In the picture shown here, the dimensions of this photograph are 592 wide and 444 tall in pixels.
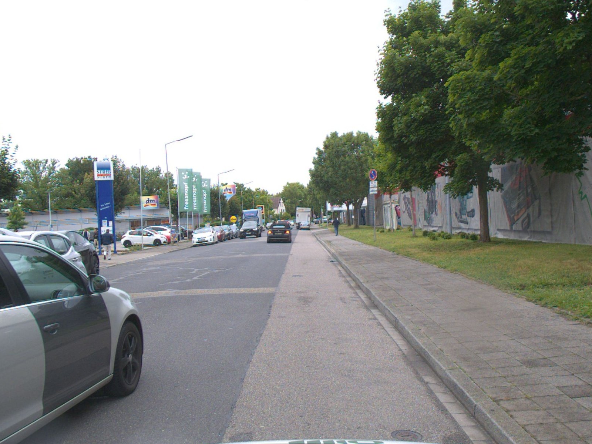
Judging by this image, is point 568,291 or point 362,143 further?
point 362,143

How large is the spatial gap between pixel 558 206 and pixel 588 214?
2.13m

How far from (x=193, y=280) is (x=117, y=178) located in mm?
31384

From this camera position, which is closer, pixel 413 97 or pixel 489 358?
pixel 489 358

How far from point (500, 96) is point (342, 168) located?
50.0 m

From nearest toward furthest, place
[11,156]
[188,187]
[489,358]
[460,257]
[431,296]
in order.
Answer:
1. [489,358]
2. [431,296]
3. [460,257]
4. [11,156]
5. [188,187]

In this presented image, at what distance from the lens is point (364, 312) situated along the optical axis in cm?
1002

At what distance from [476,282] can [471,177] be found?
875 centimetres

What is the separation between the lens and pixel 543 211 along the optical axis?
70.9 feet

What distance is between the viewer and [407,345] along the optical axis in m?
7.37

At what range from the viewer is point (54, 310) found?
13.5 ft

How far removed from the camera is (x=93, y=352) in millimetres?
4424

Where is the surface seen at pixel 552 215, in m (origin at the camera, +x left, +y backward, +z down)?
(-9.03, -20.87, -0.22)

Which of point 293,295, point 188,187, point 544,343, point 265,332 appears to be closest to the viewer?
point 544,343

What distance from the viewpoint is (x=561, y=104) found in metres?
13.1

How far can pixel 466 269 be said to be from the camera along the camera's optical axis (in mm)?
13432

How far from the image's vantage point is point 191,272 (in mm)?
18746

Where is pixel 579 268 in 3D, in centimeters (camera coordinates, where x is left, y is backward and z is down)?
(-572, -1198, 89)

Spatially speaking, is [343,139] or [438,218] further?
[343,139]

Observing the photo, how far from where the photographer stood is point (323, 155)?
216 feet

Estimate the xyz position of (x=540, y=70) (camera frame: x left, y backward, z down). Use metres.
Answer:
(-4.82, -11.70, -2.84)

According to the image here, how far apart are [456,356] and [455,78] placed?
8.19 m

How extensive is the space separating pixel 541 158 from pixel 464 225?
19.8m
